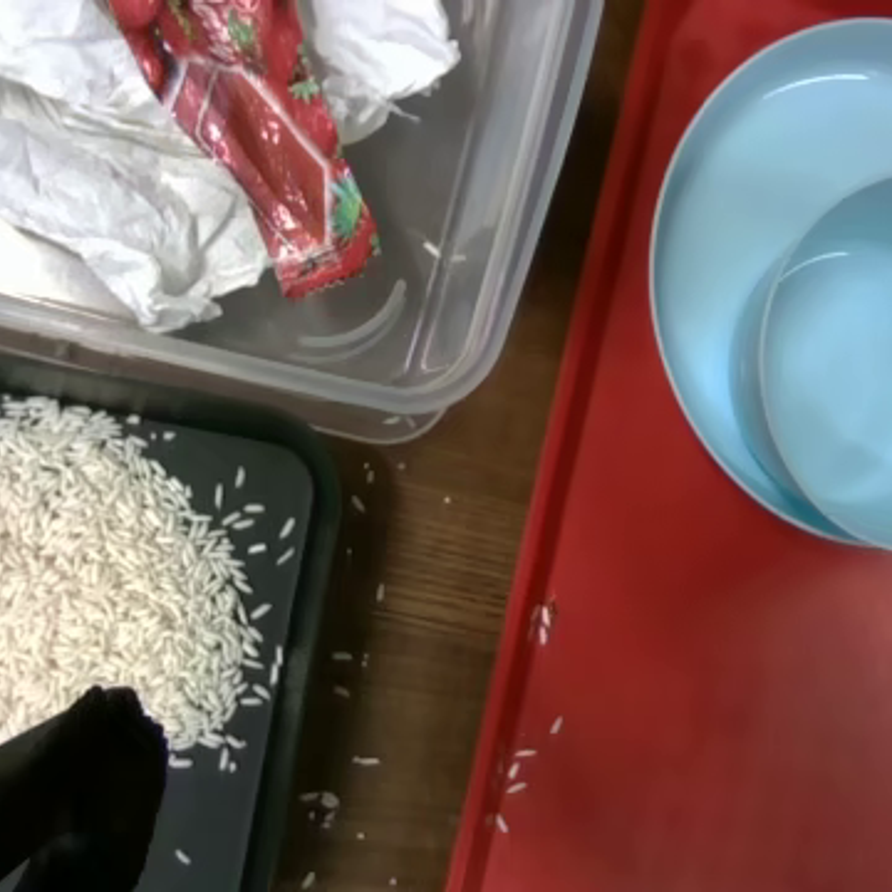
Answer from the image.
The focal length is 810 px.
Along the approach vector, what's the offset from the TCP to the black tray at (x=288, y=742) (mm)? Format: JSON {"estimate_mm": 116}
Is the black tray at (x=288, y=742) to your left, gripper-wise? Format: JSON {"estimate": true}
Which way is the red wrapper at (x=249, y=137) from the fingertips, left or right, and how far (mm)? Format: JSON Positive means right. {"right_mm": -83}
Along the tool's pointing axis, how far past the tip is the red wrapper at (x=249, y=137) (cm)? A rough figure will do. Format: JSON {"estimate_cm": 17}
